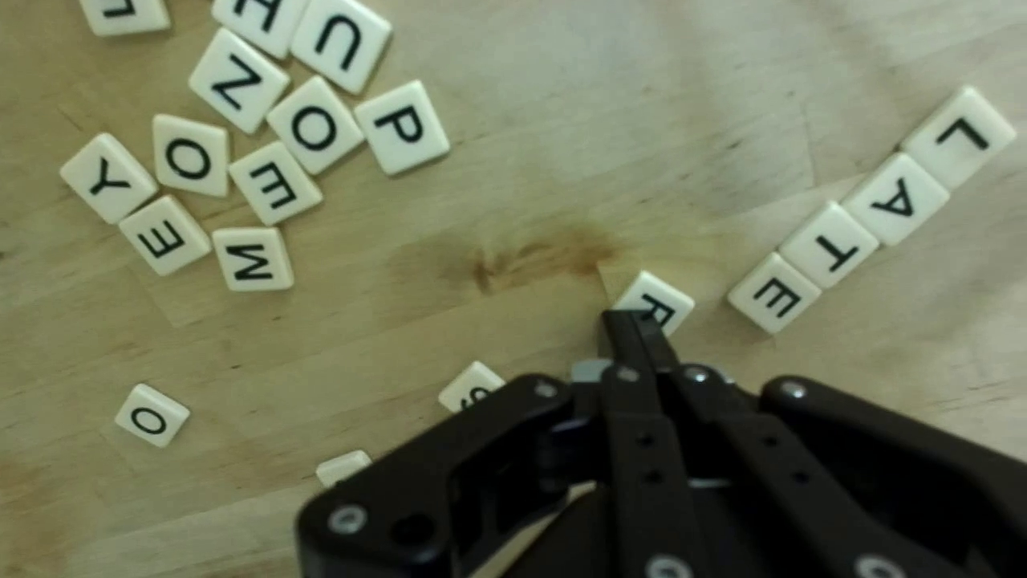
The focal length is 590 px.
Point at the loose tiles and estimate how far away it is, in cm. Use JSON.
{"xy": [309, 129], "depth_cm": 14.9}
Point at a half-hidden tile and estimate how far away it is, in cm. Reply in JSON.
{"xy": [465, 385], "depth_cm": 18.4}
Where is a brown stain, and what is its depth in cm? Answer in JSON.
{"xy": [554, 253], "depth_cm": 16.6}
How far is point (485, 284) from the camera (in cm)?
17.2
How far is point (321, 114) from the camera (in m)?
0.147
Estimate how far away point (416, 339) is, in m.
0.181
